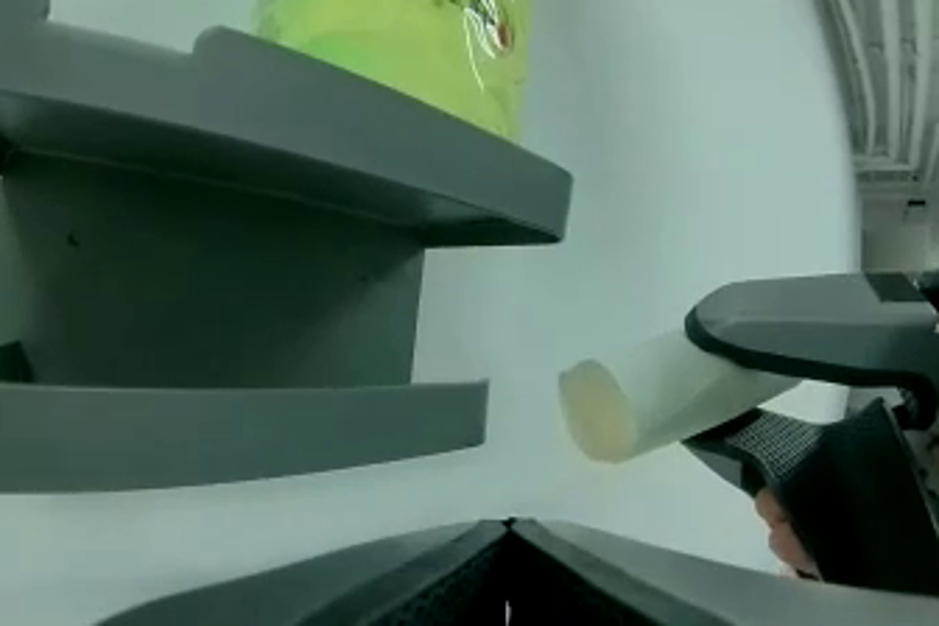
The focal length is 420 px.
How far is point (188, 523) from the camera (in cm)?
13.0
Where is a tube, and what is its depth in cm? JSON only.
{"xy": [630, 403], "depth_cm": 12.0}
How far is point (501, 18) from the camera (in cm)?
10.5
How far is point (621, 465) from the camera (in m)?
0.344
